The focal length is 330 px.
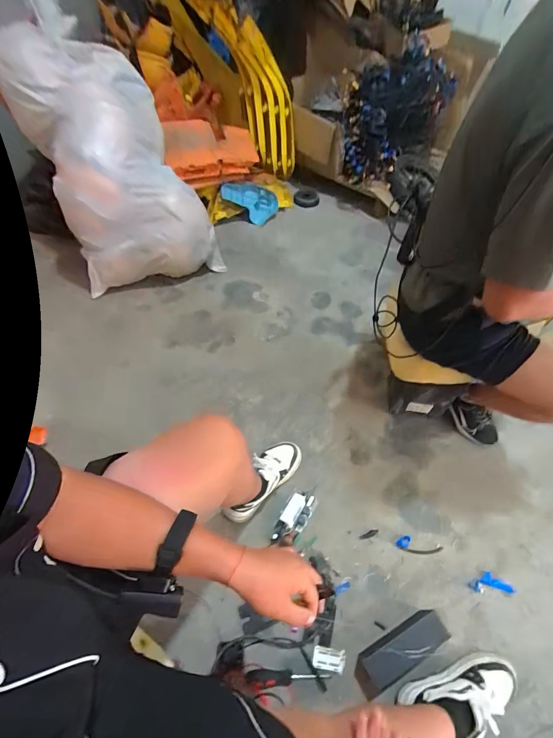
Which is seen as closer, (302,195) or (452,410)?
(452,410)

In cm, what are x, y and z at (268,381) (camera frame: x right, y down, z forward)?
(-1.7, 6.4, 122.1)

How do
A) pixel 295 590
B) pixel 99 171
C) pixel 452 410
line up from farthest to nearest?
pixel 99 171 → pixel 452 410 → pixel 295 590

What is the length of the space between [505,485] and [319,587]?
0.887 metres

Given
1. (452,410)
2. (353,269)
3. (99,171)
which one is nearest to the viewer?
(452,410)

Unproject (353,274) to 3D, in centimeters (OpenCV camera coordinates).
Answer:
(35.7, -39.2, 153.5)

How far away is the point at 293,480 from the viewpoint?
3.189ft

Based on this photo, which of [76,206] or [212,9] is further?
[212,9]

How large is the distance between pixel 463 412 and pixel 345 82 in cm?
160.9

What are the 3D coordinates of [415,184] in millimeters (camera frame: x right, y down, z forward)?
(743, -924, 1847)

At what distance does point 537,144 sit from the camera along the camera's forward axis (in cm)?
51.4

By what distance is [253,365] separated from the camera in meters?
1.270

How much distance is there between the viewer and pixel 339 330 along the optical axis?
1364mm

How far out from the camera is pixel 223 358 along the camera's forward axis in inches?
50.89

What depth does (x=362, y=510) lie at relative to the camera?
35.92 inches

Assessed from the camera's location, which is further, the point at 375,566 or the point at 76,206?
the point at 76,206

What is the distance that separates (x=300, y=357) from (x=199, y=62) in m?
1.488

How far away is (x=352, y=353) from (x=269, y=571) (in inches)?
39.78

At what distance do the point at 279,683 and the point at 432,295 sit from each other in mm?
984

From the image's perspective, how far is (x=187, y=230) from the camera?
140.2 centimetres

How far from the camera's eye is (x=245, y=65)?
1726mm

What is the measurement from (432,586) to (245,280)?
1.324m

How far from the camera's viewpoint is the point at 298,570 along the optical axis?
0.384 metres
